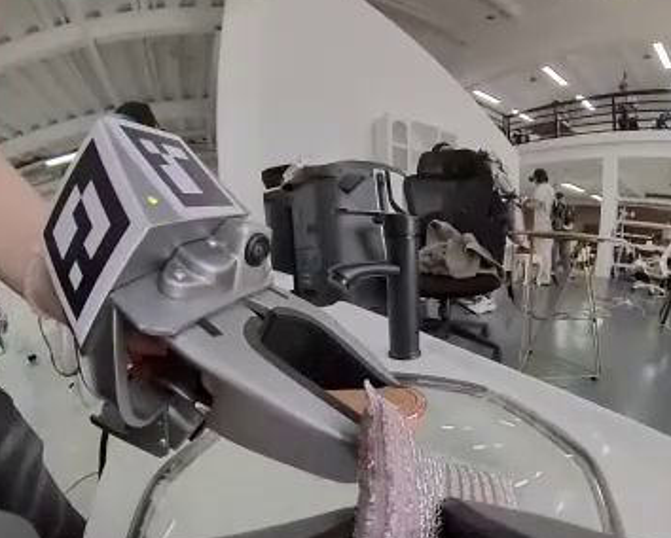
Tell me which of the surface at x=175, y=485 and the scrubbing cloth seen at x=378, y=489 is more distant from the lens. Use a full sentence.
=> Of the two, the surface at x=175, y=485 and the scrubbing cloth seen at x=378, y=489, the farther is the surface at x=175, y=485.
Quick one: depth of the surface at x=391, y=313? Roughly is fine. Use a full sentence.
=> The photo places the surface at x=391, y=313 at a depth of 35 cm.
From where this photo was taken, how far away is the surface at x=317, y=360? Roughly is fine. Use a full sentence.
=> Measured from the camera, the surface at x=317, y=360 is 17 cm away.
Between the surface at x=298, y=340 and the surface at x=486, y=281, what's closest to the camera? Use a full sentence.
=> Between the surface at x=486, y=281 and the surface at x=298, y=340, the nearer to the camera turns out to be the surface at x=298, y=340.
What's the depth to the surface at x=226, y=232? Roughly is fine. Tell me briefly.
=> The depth of the surface at x=226, y=232 is 15 cm.
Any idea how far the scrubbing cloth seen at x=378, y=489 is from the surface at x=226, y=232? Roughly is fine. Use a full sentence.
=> The segment joining the scrubbing cloth seen at x=378, y=489 and the surface at x=226, y=232 has a length of 14 cm.
